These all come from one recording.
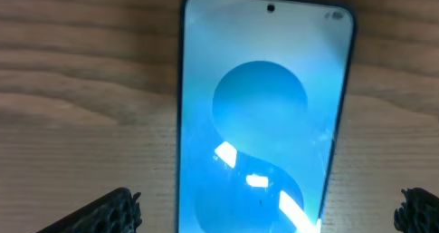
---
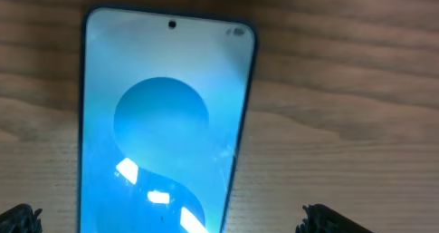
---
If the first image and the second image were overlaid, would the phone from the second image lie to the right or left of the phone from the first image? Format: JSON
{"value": "left"}
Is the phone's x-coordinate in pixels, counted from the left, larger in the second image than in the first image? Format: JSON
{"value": "no"}
